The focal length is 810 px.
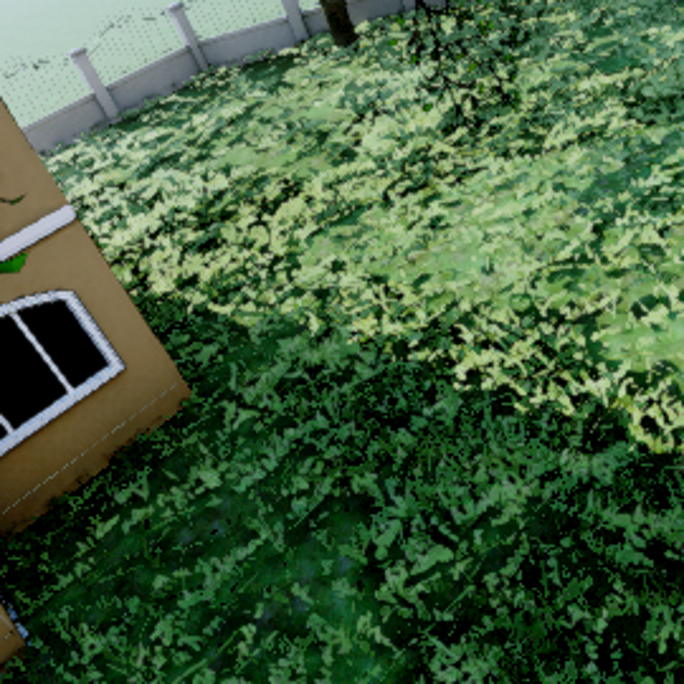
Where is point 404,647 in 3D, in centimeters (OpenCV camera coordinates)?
(65, 287, 807)

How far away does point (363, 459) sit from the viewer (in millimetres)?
10049

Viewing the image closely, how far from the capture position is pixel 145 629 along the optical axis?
9.56 meters

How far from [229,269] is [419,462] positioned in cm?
676

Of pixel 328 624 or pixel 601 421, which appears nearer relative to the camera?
pixel 328 624

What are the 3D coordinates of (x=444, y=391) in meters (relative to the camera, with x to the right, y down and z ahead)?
(1.37, 0.61, 10.51)

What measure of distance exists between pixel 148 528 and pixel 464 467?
4.00m

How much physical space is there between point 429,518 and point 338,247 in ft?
22.3

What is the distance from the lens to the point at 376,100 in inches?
768

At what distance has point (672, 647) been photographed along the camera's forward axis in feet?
22.0

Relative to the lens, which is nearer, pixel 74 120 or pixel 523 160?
pixel 523 160

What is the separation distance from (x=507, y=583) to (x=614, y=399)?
8.94 feet

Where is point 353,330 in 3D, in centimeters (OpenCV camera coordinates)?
(24, -21, 1247)

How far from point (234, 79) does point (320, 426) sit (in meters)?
17.8

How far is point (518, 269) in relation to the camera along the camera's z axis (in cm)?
1198

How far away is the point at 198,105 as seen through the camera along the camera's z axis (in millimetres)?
24570

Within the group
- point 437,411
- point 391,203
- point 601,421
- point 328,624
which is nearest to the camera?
point 328,624

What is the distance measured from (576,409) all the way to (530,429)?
0.65m

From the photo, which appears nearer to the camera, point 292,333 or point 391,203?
point 292,333

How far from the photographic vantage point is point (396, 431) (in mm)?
10364

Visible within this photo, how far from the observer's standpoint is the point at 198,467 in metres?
11.4

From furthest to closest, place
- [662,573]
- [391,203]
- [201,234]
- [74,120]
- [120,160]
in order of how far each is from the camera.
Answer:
1. [74,120]
2. [120,160]
3. [201,234]
4. [391,203]
5. [662,573]

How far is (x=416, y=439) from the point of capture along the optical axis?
9.96m
